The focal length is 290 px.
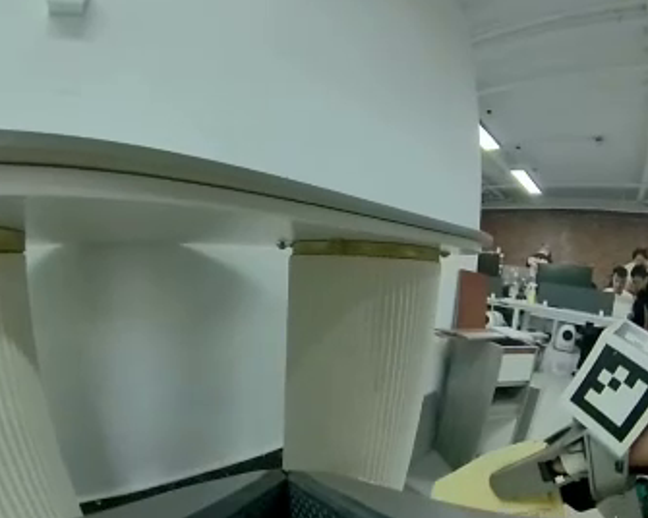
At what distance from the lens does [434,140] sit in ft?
4.343

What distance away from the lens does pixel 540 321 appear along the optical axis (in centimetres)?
375.2

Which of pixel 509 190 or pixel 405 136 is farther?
pixel 509 190

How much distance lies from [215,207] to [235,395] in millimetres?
673

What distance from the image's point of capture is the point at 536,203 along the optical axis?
4796mm

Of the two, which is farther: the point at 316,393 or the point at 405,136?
the point at 405,136

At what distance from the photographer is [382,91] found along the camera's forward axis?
1.088 meters

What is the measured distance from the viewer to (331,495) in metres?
0.073

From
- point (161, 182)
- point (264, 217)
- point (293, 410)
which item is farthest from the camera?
point (293, 410)

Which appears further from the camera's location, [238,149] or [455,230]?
[238,149]

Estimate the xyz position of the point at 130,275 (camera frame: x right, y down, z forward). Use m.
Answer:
(-0.415, 0.020, 0.557)

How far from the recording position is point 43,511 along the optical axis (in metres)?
0.144

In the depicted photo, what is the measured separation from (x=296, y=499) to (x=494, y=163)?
530.6 cm

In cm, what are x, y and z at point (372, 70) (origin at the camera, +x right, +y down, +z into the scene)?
(18.7, -71.1, 105.7)

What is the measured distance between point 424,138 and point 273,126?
0.764 meters

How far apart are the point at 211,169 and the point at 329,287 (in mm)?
299

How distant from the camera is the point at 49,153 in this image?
0.345ft

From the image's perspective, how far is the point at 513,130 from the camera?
10.995ft

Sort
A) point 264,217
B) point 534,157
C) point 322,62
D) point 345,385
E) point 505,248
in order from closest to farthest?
1. point 264,217
2. point 345,385
3. point 322,62
4. point 534,157
5. point 505,248

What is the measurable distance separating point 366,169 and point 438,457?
4.720 feet

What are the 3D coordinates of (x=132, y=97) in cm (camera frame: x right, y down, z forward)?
(-40.4, -38.0, 55.6)

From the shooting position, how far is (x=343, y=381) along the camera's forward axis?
43.2 cm

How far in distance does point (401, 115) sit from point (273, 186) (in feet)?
3.743
